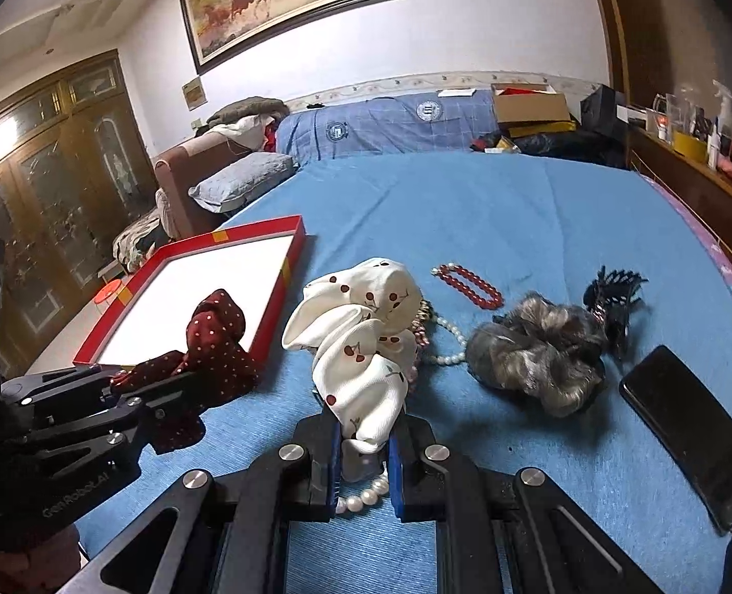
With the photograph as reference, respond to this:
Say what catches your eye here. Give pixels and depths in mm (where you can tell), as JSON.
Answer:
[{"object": "grey furry scrunchie", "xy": [538, 356], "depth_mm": 148}, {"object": "black phone", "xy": [686, 417]}, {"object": "red bead bracelet", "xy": [466, 285]}]

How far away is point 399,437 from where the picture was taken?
0.088m

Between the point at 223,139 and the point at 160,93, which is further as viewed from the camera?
the point at 160,93

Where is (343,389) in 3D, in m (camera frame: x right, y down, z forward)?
(-0.007, 0.030, 0.099)

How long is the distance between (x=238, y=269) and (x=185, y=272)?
10.6 centimetres

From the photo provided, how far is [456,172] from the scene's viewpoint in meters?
0.557

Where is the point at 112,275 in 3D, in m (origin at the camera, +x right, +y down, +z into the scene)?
(-2.700, -0.260, 2.536)

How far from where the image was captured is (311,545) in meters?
0.136

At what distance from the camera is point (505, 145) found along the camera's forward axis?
1.081 metres

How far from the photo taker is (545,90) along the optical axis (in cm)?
124.0

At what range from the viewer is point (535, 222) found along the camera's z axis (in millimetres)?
369

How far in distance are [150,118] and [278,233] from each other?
3775 millimetres

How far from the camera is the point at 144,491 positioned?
0.162m

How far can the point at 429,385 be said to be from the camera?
0.217 meters

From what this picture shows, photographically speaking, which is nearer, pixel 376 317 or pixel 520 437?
pixel 376 317

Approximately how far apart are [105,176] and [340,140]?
293.2 centimetres

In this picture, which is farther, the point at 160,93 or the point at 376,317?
the point at 160,93

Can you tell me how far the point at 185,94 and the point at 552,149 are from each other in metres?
3.139
